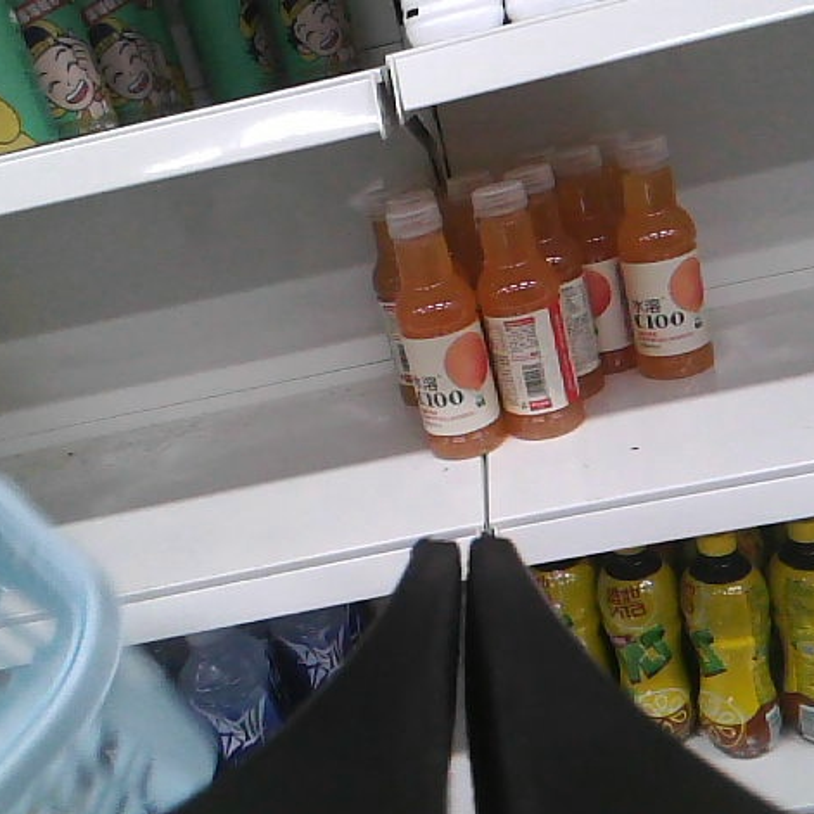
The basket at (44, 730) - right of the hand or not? No
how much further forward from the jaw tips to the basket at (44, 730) 93 millimeters
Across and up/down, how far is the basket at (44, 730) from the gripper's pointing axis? 117 millimeters left, 107 millimeters down
